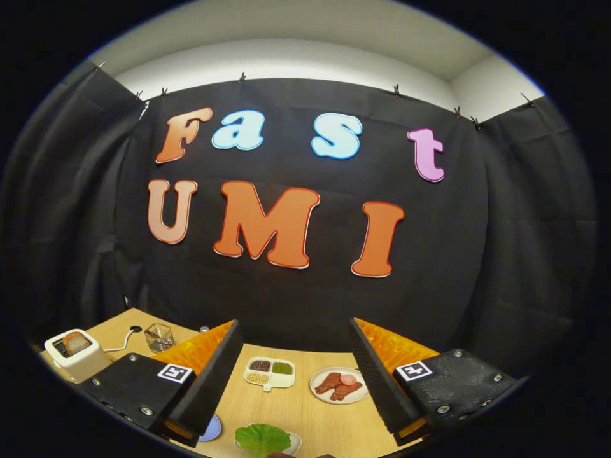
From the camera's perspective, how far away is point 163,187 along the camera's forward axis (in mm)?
767

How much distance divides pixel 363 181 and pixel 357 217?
138mm

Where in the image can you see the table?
(323, 426)

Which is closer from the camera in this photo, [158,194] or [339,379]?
[339,379]

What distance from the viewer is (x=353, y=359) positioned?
0.619 meters

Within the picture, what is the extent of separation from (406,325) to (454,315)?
0.247m

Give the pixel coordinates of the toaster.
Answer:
(75,356)

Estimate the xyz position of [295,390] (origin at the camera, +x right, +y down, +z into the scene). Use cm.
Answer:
(-2.1, 53.8, 42.9)

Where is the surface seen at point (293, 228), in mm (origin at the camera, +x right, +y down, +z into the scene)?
(-41, -4, 693)

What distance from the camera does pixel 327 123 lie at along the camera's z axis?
0.654 metres

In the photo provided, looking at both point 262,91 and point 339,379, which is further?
point 262,91

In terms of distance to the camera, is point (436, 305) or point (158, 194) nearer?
point (436, 305)

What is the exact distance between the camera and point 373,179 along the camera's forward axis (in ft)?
2.153

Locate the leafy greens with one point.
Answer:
(262, 439)

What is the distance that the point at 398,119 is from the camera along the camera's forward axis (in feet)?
2.103

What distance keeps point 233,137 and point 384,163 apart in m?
0.565

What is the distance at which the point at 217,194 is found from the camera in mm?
724

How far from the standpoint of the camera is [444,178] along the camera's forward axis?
634 millimetres

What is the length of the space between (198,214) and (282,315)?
1.838ft

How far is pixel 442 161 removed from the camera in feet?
2.074
